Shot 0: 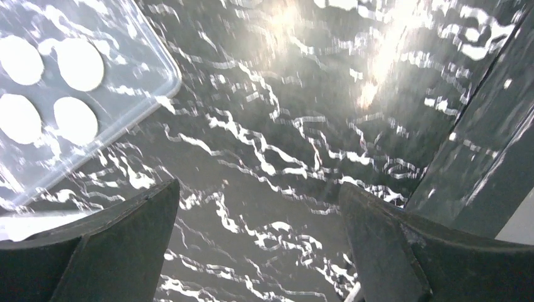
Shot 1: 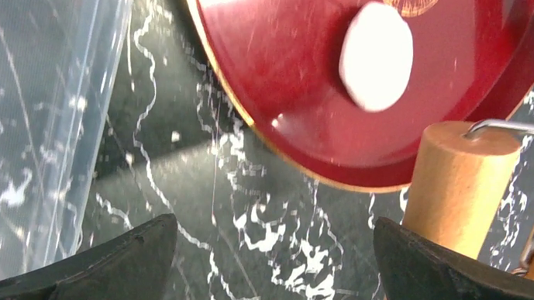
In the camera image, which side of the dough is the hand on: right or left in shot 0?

right

